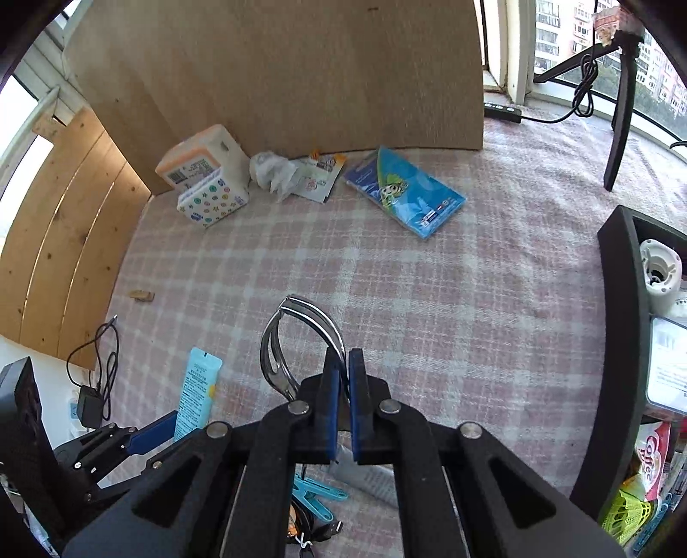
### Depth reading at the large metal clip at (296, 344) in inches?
8.0 inches

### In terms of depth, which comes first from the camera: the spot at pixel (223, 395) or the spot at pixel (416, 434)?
the spot at pixel (416, 434)

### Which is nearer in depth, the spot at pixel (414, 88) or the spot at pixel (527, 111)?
the spot at pixel (414, 88)

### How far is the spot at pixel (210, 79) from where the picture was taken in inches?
7.6 inches

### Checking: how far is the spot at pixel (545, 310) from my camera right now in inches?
6.0 inches

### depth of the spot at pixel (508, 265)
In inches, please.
6.8 inches

